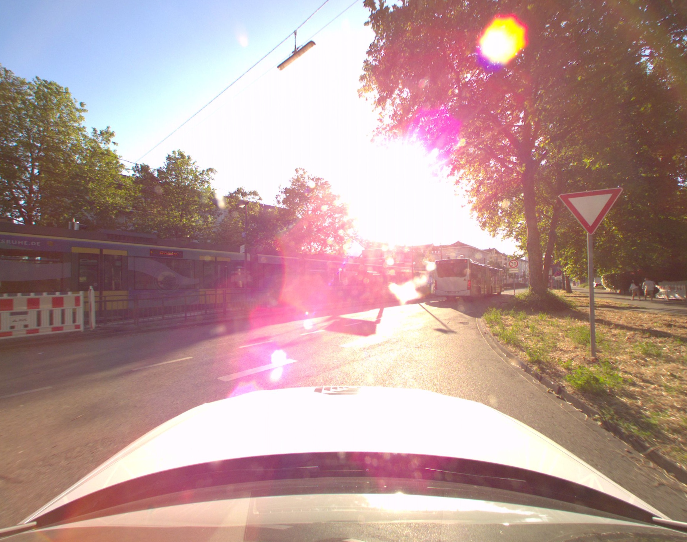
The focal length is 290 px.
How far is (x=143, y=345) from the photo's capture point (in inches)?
260

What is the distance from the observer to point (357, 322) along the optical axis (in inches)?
404

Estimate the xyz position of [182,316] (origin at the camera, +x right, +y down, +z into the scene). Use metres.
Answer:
(-6.04, 1.68, 10.63)

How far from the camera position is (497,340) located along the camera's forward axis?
691cm

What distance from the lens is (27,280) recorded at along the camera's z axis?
829 centimetres

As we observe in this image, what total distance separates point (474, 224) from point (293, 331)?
20276 millimetres

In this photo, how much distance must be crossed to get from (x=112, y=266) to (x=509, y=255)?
2507cm

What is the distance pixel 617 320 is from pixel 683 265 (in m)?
23.9

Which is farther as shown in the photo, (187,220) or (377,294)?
(187,220)

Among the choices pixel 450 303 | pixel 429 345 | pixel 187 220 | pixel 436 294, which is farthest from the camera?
pixel 187 220

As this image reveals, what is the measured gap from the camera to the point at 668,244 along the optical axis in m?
21.8

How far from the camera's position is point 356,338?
744cm

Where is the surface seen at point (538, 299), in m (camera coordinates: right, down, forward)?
(8.10, 1.19, 12.29)

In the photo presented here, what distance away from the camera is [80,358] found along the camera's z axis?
216 inches

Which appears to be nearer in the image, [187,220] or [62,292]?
[62,292]

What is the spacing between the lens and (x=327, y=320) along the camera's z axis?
10853 millimetres

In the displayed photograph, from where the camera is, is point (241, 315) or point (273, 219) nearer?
point (241, 315)

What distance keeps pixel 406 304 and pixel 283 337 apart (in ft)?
38.6

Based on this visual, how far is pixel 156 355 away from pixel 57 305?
3237 mm

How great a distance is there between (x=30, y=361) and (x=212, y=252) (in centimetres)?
815

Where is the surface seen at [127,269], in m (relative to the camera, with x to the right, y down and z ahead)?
(-7.90, -0.03, 10.33)

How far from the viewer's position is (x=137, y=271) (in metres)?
10.5

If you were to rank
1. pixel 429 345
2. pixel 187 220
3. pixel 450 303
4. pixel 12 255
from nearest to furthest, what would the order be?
pixel 429 345 < pixel 12 255 < pixel 450 303 < pixel 187 220
